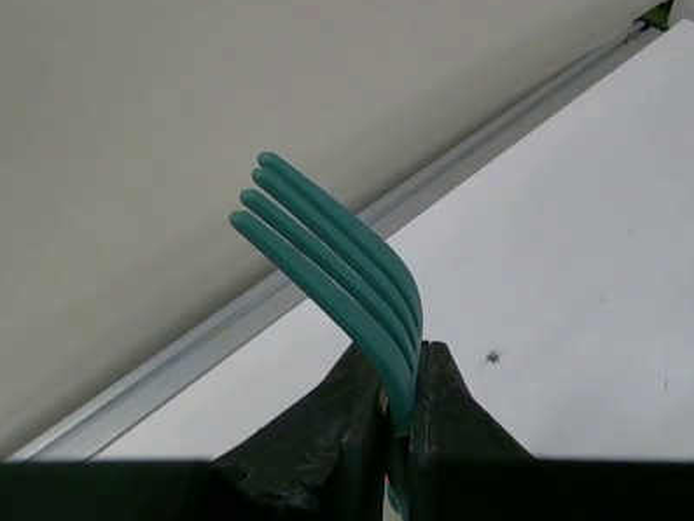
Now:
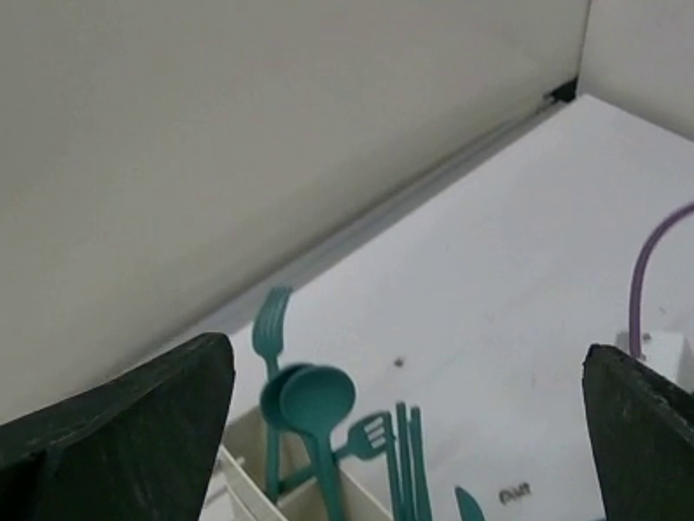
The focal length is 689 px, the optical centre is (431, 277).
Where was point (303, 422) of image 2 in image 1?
hidden
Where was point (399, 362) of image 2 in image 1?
[494, 357]
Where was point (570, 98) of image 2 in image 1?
[664, 24]
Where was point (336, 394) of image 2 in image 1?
hidden
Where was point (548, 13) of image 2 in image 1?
out of view
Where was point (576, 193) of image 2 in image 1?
[688, 139]
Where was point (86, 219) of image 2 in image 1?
[90, 174]
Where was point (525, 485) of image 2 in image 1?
out of view
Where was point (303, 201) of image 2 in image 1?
[362, 149]
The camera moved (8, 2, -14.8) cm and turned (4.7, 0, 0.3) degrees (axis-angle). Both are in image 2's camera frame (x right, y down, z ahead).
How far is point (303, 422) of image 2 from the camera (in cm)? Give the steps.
Match in image 1: hidden, so can't triangulate
Depth by eye ~ 38.0 cm
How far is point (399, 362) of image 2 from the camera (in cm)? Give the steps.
Match in image 1: (494, 357)
Lens distortion: small
Corrected for the turn = (494, 357) rotated by (-4.7, 0, -0.3) degrees = (495, 415)
Shift in x = 495 - 399 = 96 px
Pixels from centre = 495 - 431 = 64 px
Depth = (focal length * move right - pixels from centre * move ahead) / shift = (689 * 8 - 64 * (-14.8)) / 96 = (5512 - (-947.2)) / 96 = 6459.2 / 96 = 67.3 cm
